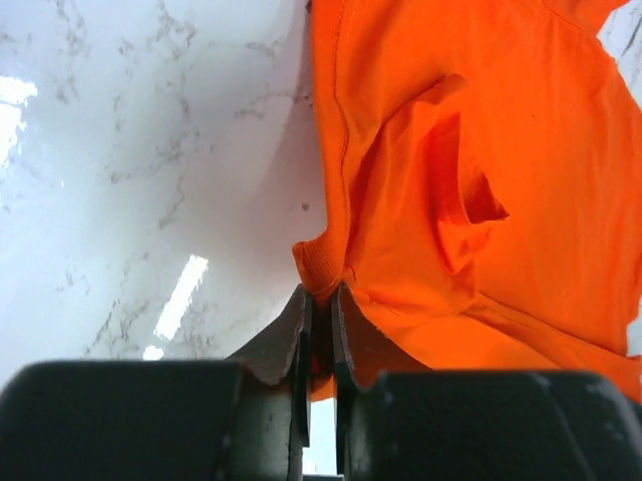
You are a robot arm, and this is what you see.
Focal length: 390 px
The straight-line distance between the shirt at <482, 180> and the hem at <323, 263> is 212 mm.
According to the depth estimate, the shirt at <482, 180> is 297 mm from the camera.
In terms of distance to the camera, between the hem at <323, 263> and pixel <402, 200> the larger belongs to pixel <402, 200>.
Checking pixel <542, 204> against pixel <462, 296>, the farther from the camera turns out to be pixel <542, 204>.
